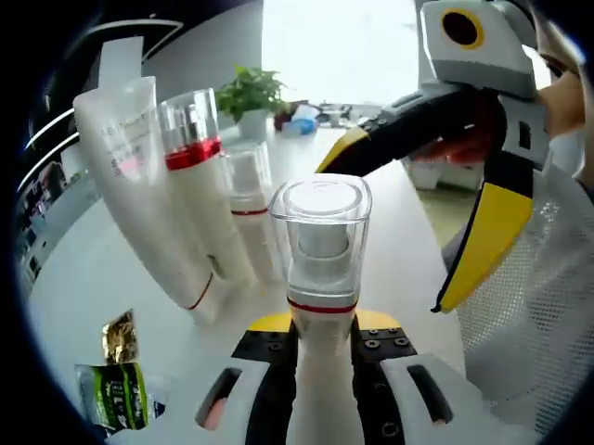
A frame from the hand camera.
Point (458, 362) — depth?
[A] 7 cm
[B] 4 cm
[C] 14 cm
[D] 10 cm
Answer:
D
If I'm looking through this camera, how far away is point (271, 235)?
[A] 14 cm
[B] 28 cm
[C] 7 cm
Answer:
A
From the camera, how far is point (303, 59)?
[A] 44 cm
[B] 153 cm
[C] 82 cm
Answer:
B
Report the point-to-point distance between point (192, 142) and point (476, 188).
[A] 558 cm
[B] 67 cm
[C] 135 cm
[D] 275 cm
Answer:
D
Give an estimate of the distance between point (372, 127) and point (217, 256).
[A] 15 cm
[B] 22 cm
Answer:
A
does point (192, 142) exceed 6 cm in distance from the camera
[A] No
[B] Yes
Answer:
B
